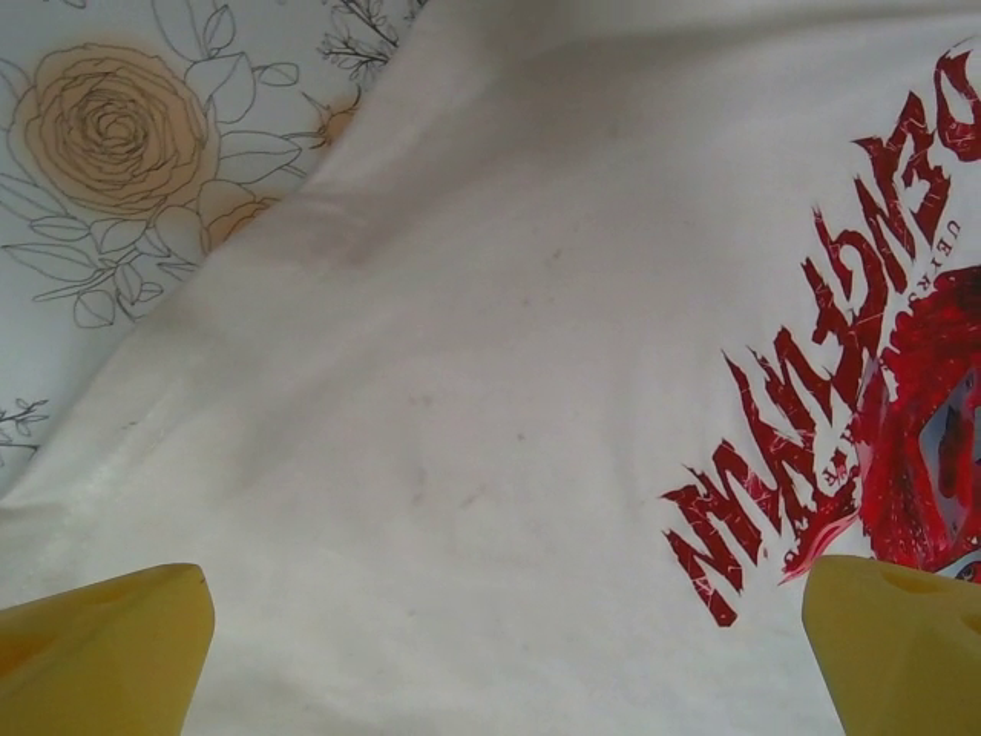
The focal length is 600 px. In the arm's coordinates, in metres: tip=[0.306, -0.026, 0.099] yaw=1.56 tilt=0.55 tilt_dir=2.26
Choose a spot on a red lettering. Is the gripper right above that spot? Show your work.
Red lettering: at (797, 460)
Spot straight below the gripper: (378, 463)
Gap right in the picture ≈ 0.168 m
Gap up in the picture ≈ -0.019 m
Picture right, in the arm's axes = (cos(yaw), sin(yaw)) = (cos(1.56), sin(1.56)) = (0.011, 1.000)
Picture up, in the arm's axes = (-sin(yaw), cos(yaw)) = (-1.000, 0.011)
Move = gap right × picture right + gap up × picture up = 0.168 × (0.011, 1.000) + (-0.019) × (-1.000, 0.011) = (0.021, 0.168) m
Target = tip + move = (0.306, -0.026) + (0.021, 0.168) = (0.327, 0.142) m
Length of the move = √(0.021² + 0.168²) = 0.169 m
Lined up (within 0.02 m)? 0.169 ≥ 0.02, so no
